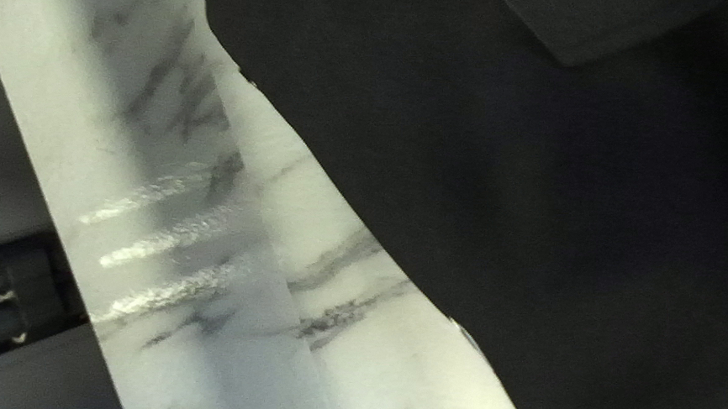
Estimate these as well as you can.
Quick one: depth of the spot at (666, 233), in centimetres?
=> It's about 17 centimetres away.
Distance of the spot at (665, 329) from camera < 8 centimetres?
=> Nope.
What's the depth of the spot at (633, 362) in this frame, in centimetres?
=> Roughly 18 centimetres.
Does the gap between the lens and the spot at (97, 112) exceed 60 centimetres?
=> Nope.
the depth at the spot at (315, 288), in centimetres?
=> I'd estimate 37 centimetres.
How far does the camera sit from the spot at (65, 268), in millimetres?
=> That's 509 millimetres.
